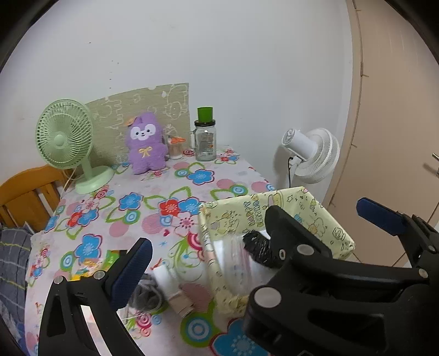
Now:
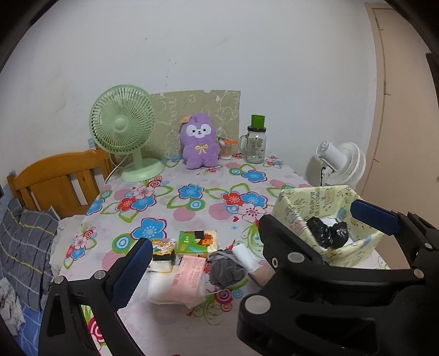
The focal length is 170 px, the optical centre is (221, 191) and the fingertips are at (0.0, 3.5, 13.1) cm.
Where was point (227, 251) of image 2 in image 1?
[147, 273]
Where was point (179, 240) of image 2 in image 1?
[105, 260]
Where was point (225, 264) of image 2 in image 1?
[138, 291]
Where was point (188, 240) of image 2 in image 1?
[112, 260]
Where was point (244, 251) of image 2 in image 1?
[163, 274]
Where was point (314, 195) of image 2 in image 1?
[250, 205]
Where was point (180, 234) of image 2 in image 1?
[107, 253]
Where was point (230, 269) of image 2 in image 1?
[141, 296]
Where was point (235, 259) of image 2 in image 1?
[147, 285]
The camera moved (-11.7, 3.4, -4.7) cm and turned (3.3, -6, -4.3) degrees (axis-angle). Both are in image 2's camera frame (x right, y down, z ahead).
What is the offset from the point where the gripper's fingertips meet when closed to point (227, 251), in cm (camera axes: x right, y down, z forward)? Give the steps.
In image 1: (147, 273)
Lens distortion: too large to triangulate
Depth by eye ≈ 26.3 cm
Right of the camera ≈ 1.1 cm
Down from the camera ≈ 9.7 cm
From the fingertips = (right, down, depth) - fingertips = (1.1, 9.7, 26.3) - (0.0, 3.5, 13.1) = (1.1, 6.2, 13.2) cm
If I closed now, would that point be between the fingertips? no
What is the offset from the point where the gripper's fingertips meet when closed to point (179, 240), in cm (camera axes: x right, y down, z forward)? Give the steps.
In image 1: (105, 260)
Lens distortion: too large to triangulate
Depth by eye ≈ 29.6 cm
Right of the camera ≈ -7.7 cm
Down from the camera ≈ 9.0 cm
From the fingertips = (right, down, depth) - fingertips = (-7.7, 9.0, 29.6) - (0.0, 3.5, 13.1) = (-7.7, 5.5, 16.5) cm
If I closed now, would that point be between the fingertips? no
